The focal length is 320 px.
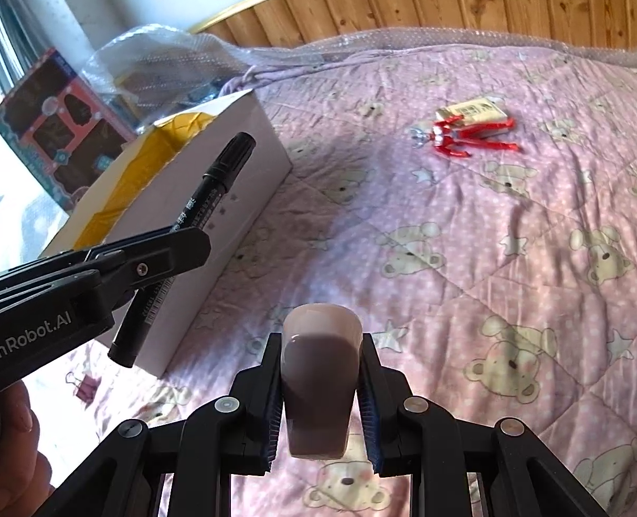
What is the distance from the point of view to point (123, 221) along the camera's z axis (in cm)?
22.8

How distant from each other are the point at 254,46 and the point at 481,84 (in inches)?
22.50

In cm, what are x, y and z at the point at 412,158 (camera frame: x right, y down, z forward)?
(10.6, -11.3, 34.3)

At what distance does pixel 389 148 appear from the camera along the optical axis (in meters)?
0.369

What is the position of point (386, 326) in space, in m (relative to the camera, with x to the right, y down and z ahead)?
(0.049, 0.049, 0.228)

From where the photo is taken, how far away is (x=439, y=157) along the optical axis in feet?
1.071

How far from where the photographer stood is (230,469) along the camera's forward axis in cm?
6.2

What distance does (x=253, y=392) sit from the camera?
8.1 cm

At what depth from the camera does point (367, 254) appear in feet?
0.915

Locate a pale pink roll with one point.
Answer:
(321, 374)

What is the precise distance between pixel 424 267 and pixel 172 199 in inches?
8.88

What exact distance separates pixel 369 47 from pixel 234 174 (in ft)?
2.012

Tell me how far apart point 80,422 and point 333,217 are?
0.382 metres

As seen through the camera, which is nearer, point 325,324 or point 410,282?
point 325,324

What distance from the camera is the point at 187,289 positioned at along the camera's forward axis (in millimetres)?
295

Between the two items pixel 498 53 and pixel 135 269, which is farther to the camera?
pixel 498 53

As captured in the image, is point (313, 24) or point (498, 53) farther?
point (313, 24)

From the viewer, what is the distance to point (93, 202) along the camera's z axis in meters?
0.381
